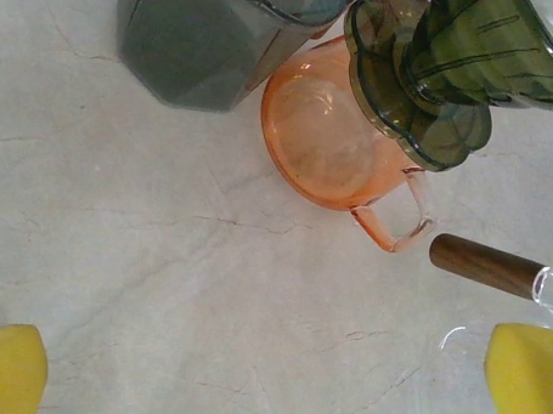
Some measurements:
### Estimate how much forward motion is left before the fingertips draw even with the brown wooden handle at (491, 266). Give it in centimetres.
14.4

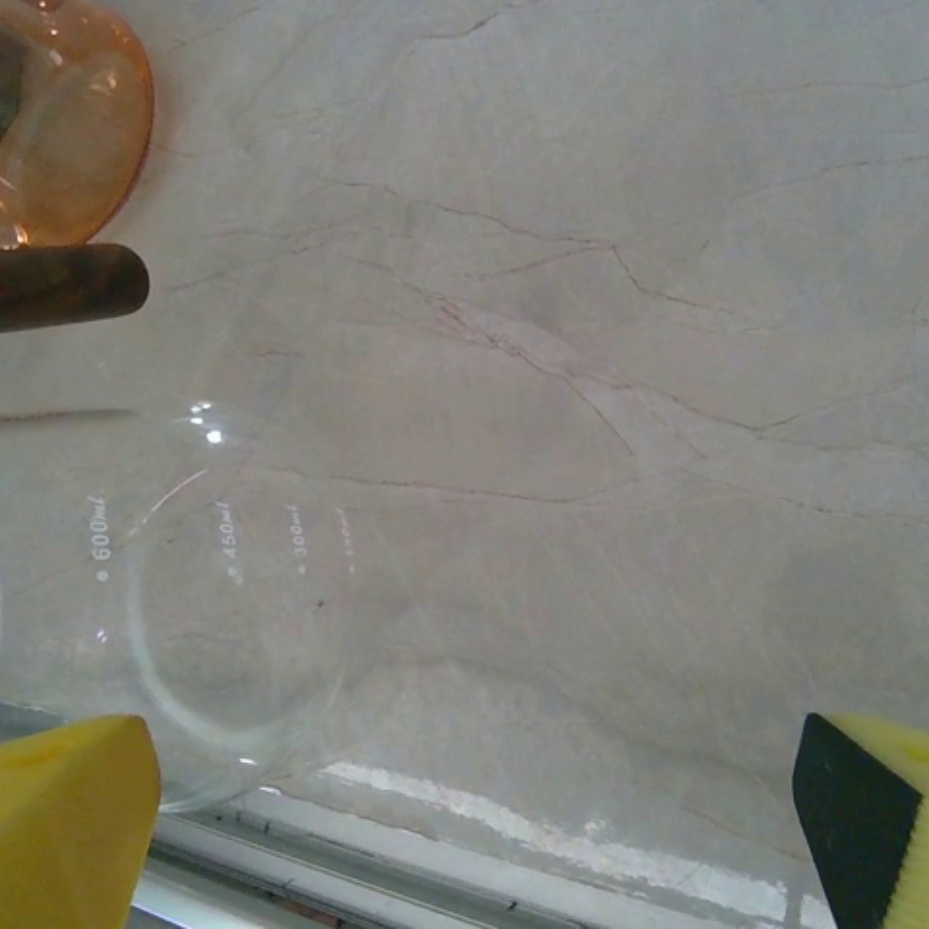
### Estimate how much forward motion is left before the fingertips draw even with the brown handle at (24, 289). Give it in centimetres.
12.5

